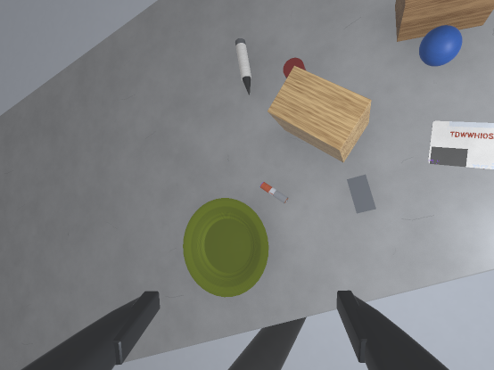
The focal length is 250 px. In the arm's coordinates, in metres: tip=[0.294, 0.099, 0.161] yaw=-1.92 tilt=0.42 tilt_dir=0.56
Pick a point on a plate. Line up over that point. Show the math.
Plate: at (226, 247)
Spot straight below the gripper: (320, 241)
Error right in the image ≈ -0.141 m
Error up in the image ≈ -0.013 m
Image right, in the arm's axes = (cos(yaw), sin(yaw)) = (cos(-1.92), sin(-1.92)) = (-0.342, -0.940)
Image up, in the arm's axes = (-sin(yaw), cos(yaw)) = (0.940, -0.342)
Move = error right × image right + error up × image up = -0.141 × (-0.342, -0.940) + (-0.013) × (0.940, -0.342) = (0.036, 0.137) m
Target = tip + move = (0.294, 0.099) + (0.036, 0.137) = (0.330, 0.236) m
Length of the move = √(0.036² + 0.137²) = 0.142 m
Lined up before moving (within 0.02 m)? 0.142 ≥ 0.02, so no
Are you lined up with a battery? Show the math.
Battery: at (274, 193)
Spot straight below the gripper: (320, 241)
Error right in the image ≈ -0.063 m
Error up in the image ≈ 0.067 m
Image right, in the arm's axes = (cos(yaw), sin(yaw)) = (cos(-1.92), sin(-1.92)) = (-0.342, -0.940)
Image up, in the arm's axes = (-sin(yaw), cos(yaw)) = (0.940, -0.342)
Move = error right × image right + error up × image up = -0.063 × (-0.342, -0.940) + 0.067 × (0.940, -0.342) = (0.085, 0.036) m
Target = tip + move = (0.294, 0.099) + (0.085, 0.036) = (0.379, 0.135) m
Length of the move = √(0.085² + 0.036²) = 0.092 m
Lined up (within 0.02 m)? 0.092 ≥ 0.02, so no
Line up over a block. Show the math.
Block: at (361, 193)
Spot straight below the gripper: (320, 241)
Error right in the image ≈ 0.055 m
Error up in the image ≈ 0.063 m
Image right, in the arm's axes = (cos(yaw), sin(yaw)) = (cos(-1.92), sin(-1.92)) = (-0.342, -0.940)
Image up, in the arm's axes = (-sin(yaw), cos(yaw)) = (0.940, -0.342)
Move = error right × image right + error up × image up = 0.055 × (-0.342, -0.940) + 0.063 × (0.940, -0.342) = (0.040, -0.073) m
Target = tip + move = (0.294, 0.099) + (0.040, -0.073) = (0.334, 0.026) m
Length of the move = √(0.040² + (-0.073)²) = 0.083 m
Lined up before moving (within 0.02 m)? 0.083 ≥ 0.02, so no
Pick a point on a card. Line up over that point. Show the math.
Card: at (474, 144)
Spot straight below the gripper: (320, 241)
Error right in the image ≈ 0.182 m
Error up in the image ≈ 0.117 m
Image right, in the arm's axes = (cos(yaw), sin(yaw)) = (cos(-1.92), sin(-1.92)) = (-0.342, -0.940)
Image up, in the arm's axes = (-sin(yaw), cos(yaw)) = (0.940, -0.342)
Move = error right × image right + error up × image up = 0.182 × (-0.342, -0.940) + 0.117 × (0.940, -0.342) = (0.048, -0.211) m
Target = tip + move = (0.294, 0.099) + (0.048, -0.211) = (0.342, -0.112) m
Length of the move = √(0.048² + (-0.211)²) = 0.216 m
Lined up before moving (within 0.02 m)? 0.216 ≥ 0.02, so no
